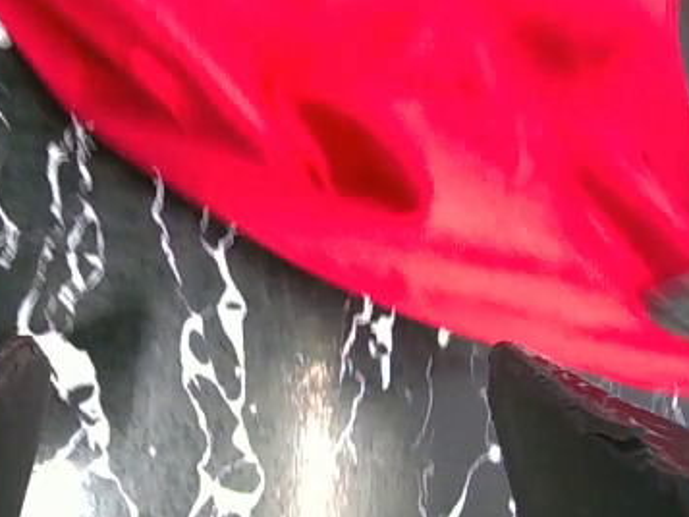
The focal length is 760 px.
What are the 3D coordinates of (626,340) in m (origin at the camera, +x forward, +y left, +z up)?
(0.273, -0.099, -0.029)

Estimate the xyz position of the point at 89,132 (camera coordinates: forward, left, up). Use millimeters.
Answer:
(244, 85, 42)

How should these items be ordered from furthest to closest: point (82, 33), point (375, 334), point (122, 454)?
point (375, 334) > point (122, 454) > point (82, 33)

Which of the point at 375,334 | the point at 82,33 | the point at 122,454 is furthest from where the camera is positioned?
the point at 375,334

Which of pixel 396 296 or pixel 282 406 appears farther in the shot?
pixel 282 406

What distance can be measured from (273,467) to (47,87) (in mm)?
154

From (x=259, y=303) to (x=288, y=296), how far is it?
0.041 feet

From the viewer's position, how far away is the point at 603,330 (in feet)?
0.89

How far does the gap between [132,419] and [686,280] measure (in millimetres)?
195

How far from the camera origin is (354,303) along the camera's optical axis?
0.30 meters

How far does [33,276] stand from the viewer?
0.23m

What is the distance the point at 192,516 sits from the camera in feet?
0.84

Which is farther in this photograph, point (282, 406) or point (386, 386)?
point (386, 386)

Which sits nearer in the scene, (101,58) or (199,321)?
(101,58)

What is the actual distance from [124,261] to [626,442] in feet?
0.61

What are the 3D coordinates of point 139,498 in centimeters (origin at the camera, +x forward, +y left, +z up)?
(24.6, 6.9, -8.0)

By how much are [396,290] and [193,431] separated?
0.09 meters

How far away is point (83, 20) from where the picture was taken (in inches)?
8.45

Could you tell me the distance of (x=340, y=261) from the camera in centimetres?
24.5

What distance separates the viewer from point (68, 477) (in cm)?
23.4

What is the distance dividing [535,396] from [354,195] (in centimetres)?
12.7

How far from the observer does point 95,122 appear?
0.772ft

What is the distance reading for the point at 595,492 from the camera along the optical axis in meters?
0.11
